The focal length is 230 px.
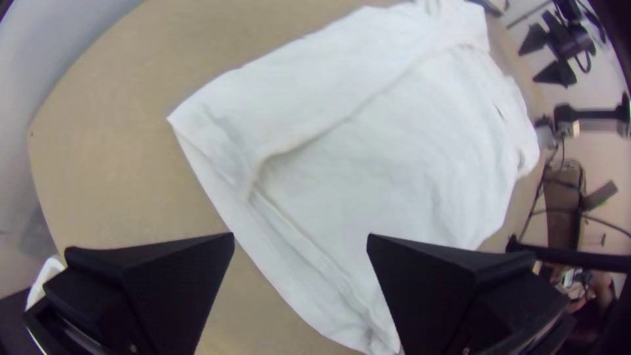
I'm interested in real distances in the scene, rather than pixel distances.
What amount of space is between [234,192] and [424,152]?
0.234m

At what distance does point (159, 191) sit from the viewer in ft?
0.682

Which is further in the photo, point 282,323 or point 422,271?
point 282,323

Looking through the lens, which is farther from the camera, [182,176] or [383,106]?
[383,106]

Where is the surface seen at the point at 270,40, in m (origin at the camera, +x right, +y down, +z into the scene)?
(-0.035, -0.172, 0.236)

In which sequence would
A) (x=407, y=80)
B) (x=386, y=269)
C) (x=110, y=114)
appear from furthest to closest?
(x=407, y=80)
(x=110, y=114)
(x=386, y=269)

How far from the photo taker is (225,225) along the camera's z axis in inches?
8.55

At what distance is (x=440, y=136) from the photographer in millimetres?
265

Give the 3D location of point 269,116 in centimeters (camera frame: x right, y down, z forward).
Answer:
(-3.1, -6.9, 23.0)

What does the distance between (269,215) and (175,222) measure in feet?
0.330

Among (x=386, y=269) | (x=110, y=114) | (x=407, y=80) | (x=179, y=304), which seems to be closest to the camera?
(x=179, y=304)

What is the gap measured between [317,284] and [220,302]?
10.7 cm

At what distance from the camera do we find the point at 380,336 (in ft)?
0.773

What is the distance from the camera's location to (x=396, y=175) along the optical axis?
0.249 m

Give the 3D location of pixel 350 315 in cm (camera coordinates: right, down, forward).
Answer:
(6.1, 15.8, 23.1)

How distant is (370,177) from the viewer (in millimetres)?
243

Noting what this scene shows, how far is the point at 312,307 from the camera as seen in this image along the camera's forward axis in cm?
22.5

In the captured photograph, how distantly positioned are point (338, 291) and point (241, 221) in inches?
5.20

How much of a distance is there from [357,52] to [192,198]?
26.3 centimetres

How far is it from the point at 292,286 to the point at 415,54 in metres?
0.354

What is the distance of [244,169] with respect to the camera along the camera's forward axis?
22.3cm

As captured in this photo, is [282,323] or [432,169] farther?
[432,169]

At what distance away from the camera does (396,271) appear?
0.259 feet
